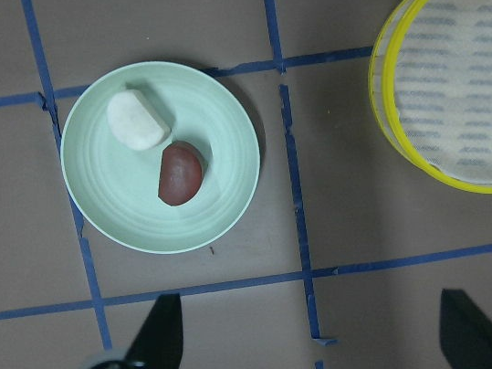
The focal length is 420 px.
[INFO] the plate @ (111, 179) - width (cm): 20
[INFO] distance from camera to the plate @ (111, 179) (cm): 45
